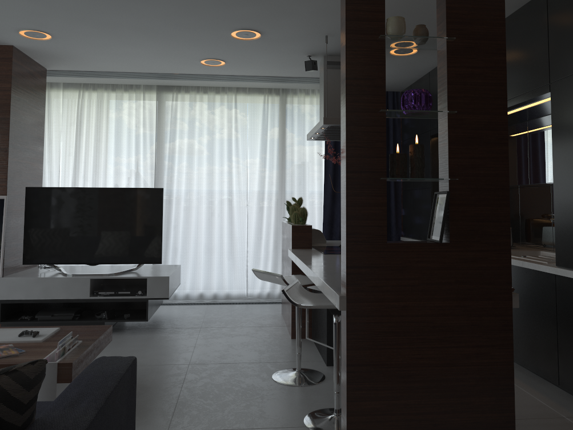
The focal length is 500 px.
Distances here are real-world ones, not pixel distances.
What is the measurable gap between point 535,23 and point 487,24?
144cm

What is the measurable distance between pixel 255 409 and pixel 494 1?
7.96ft

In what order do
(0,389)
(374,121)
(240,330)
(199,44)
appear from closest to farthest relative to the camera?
(0,389) < (374,121) < (199,44) < (240,330)

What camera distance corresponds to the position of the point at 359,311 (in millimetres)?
2149

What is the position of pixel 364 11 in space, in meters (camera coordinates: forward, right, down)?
(2.13, 0.34, -0.89)

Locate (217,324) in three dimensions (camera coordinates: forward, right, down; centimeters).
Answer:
(491, -65, 104)

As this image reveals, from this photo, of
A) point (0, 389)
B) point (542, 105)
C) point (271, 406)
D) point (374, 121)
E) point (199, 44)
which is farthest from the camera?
point (199, 44)

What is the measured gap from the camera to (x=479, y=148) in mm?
2185

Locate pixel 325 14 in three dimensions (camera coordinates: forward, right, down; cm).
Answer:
(363, 29, -149)

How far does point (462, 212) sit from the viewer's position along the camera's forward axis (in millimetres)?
2183

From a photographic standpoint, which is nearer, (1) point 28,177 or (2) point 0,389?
(2) point 0,389

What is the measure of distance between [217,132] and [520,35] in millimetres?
3623

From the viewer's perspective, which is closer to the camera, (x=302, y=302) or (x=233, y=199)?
(x=302, y=302)

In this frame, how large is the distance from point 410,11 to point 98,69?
331cm

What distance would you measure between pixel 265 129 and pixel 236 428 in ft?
13.0

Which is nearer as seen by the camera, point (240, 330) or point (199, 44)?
point (199, 44)

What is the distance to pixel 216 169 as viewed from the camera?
20.0ft

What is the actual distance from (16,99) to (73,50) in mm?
677

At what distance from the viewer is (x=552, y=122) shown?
316 centimetres

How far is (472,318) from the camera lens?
86.4 inches

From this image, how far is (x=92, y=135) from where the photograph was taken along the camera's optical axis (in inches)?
235

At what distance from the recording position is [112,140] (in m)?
6.01

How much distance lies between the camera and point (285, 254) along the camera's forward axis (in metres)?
5.00
